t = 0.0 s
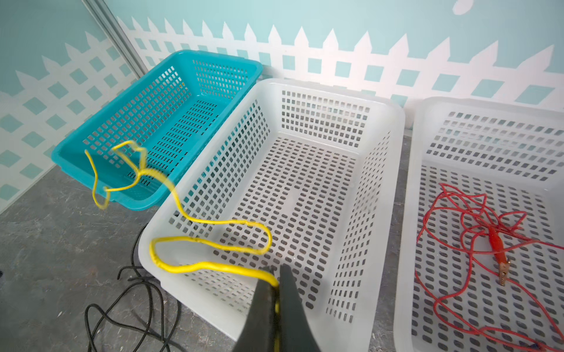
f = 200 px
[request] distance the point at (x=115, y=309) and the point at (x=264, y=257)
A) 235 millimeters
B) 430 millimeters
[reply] A
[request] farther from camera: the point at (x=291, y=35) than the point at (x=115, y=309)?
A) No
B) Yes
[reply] B
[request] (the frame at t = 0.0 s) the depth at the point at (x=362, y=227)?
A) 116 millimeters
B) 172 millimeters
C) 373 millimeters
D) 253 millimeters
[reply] D
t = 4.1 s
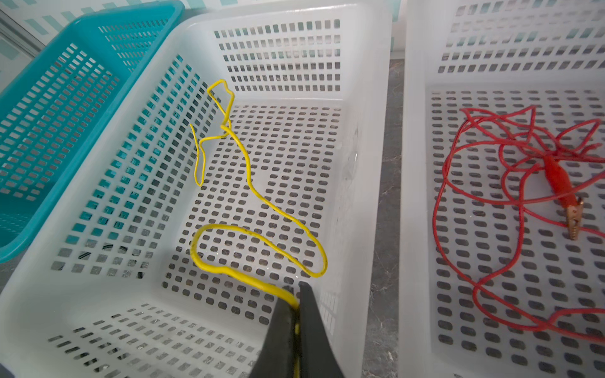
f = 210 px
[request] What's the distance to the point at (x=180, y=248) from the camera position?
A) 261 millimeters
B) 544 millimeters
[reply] A
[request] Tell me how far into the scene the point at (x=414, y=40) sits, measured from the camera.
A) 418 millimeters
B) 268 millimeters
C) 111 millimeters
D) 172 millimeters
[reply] D
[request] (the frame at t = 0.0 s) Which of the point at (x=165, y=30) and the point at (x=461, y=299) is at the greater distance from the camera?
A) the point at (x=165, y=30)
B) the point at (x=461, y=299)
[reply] A
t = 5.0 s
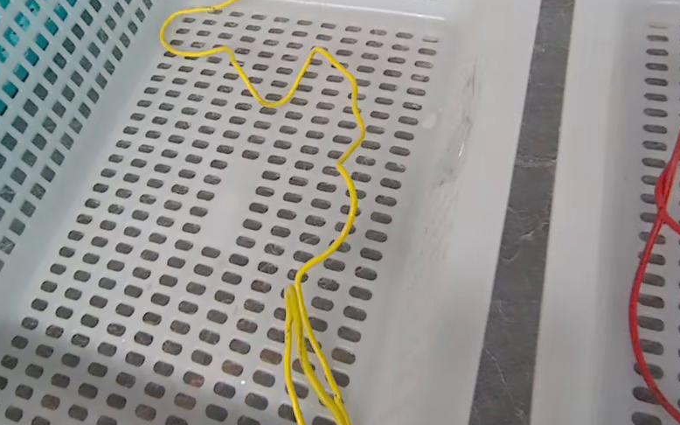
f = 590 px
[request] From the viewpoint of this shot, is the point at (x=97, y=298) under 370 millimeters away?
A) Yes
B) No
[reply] A
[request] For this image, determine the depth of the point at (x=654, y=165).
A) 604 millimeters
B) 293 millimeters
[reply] B
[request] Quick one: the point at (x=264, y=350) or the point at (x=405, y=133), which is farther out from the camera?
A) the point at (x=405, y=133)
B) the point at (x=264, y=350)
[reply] A
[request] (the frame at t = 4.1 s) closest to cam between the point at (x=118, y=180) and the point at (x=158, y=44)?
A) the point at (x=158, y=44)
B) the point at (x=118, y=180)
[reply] B
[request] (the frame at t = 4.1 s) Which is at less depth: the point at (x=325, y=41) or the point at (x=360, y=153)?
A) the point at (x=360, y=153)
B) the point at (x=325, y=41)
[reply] A
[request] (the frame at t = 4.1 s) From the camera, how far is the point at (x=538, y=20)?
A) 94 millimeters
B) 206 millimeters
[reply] B
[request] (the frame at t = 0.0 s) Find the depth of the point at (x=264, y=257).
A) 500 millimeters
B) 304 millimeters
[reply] B
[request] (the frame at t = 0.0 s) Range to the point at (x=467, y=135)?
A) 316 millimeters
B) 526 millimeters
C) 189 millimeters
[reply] A
